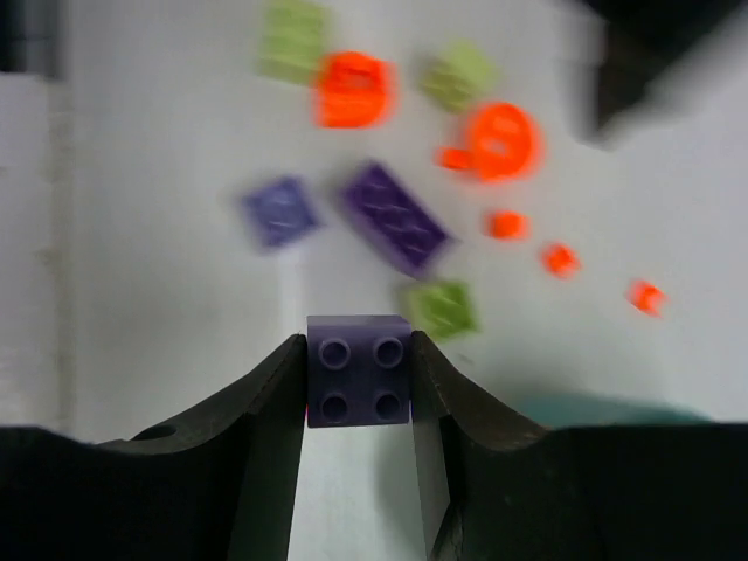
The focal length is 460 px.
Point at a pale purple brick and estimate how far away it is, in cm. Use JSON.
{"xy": [278, 210], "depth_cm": 23.1}
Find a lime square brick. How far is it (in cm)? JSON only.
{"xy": [295, 35], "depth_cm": 24.5}
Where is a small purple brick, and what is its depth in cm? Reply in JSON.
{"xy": [357, 373], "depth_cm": 13.4}
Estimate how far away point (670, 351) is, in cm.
32.6
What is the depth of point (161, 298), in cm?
22.9
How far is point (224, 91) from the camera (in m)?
0.25
